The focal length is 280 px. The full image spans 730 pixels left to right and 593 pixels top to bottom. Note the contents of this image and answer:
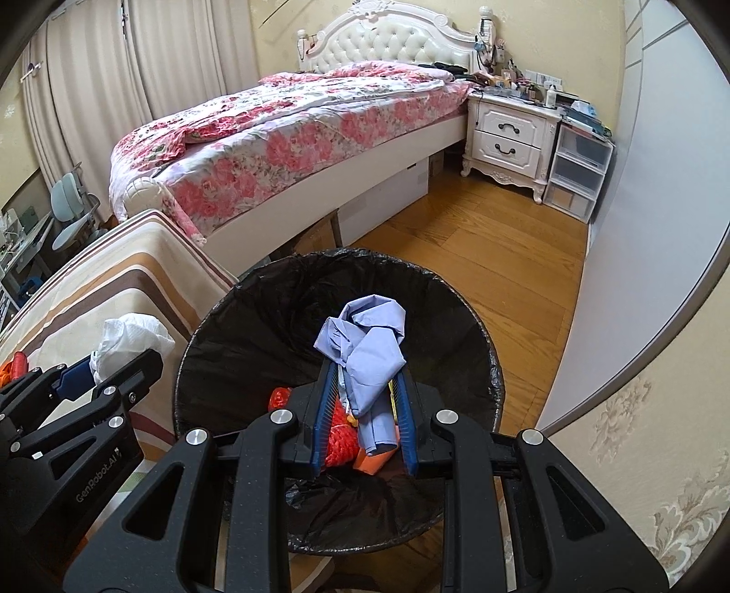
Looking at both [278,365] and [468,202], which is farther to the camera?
[468,202]

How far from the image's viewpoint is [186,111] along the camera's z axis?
55.03 inches

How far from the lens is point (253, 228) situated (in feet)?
2.426

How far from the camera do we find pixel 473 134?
1.363 m

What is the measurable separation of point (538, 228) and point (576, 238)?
0.761 ft

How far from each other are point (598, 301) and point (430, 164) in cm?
116.3

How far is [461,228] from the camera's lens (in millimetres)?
1239

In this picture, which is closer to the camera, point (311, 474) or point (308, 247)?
point (311, 474)

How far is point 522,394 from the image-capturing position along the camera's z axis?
27.51 inches

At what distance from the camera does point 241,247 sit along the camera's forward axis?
0.736 meters

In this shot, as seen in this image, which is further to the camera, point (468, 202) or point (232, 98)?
point (232, 98)

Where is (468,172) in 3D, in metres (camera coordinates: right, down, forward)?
(0.642, -0.766, 1.568)

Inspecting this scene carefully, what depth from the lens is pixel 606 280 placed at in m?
0.597

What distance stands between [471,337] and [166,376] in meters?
0.264

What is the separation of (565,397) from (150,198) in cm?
102.7

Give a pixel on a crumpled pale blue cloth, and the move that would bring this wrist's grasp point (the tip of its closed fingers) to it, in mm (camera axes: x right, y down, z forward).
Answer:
(365, 351), offset (-1, -13, -17)

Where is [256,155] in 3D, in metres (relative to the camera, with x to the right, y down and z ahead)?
(-0.281, -0.358, 0.621)

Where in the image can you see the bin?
(255, 319)

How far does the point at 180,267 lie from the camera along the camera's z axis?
0.300 meters
